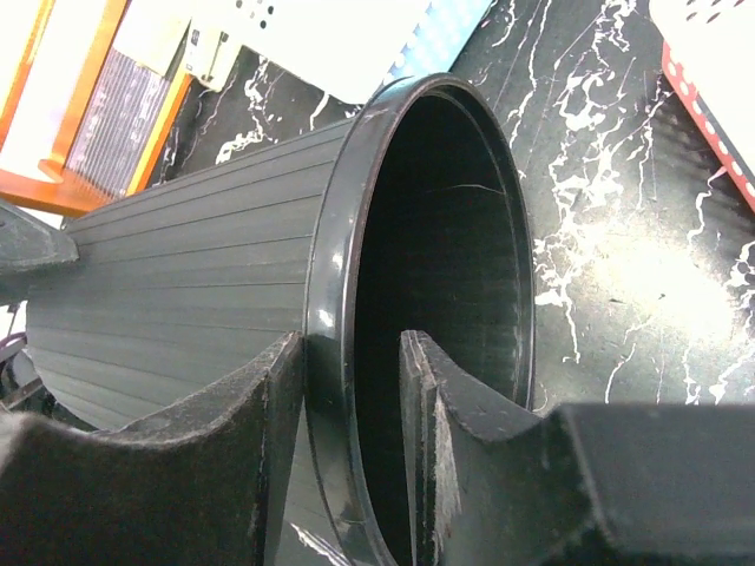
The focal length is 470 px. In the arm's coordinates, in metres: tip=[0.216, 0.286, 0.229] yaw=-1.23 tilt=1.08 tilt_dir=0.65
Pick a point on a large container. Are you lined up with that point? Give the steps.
Large container: at (161, 283)
Going straight down, the gripper lands at: (353, 339)
Offset right in the picture ~ -0.103 m
Offset up in the picture ~ 0.025 m
Picture right, in the arm's axes = (cos(yaw), sin(yaw)) = (cos(-1.23), sin(-1.23)) = (0.334, -0.942)
Picture up, in the arm's axes = (-sin(yaw), cos(yaw)) = (0.942, 0.334)
Move = offset right * picture right + offset up * picture up = -0.103 * (0.334, -0.942) + 0.025 * (0.942, 0.334) = (-0.011, 0.105) m
Goal = tip + move = (0.216, 0.286) + (-0.011, 0.105) = (0.205, 0.391) m
Length of the move = sqrt((-0.011)**2 + 0.105**2) = 0.106 m
Lined up (within 0.02 m)? 0.106 >= 0.02, so no
